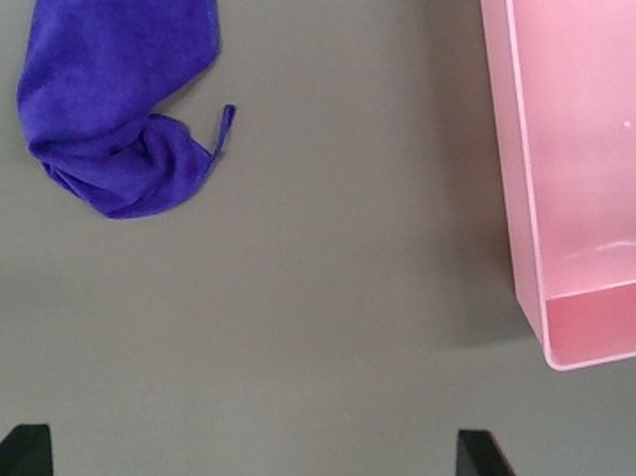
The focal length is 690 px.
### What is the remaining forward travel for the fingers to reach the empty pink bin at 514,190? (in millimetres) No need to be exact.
Along the gripper's pointing direction, the empty pink bin at 514,190 lies ahead of the fingertips by 402 mm.

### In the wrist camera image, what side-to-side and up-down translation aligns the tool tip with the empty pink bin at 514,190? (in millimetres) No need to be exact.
For the TCP to aim directly at the empty pink bin at 514,190, the required in-plane correction is 185 mm to the right and 15 mm up.

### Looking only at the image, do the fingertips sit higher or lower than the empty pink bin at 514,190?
The fingertips are lower in the image.

